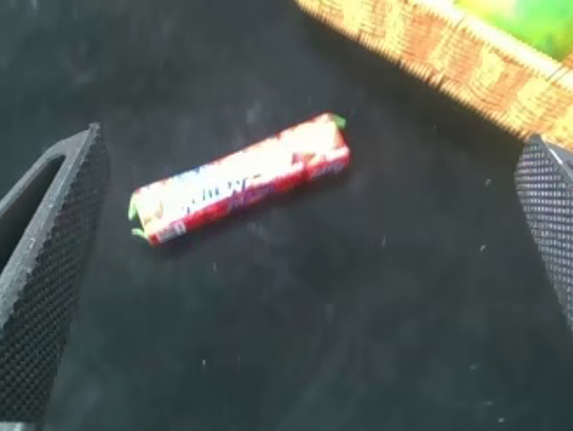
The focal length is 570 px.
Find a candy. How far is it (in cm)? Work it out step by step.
Location: (240, 179)
Endpoints: (134, 222), (343, 138)
Span in the image = sqrt((343 - 134)^2 + (222 - 138)^2) = 225 px
Real span: about 13.1 cm
Depth = focal length * real span / span in the image = 570 * 13.1 / 225 = 33.2 cm
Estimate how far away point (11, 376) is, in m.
0.081
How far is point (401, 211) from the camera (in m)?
0.332
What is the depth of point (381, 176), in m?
0.341
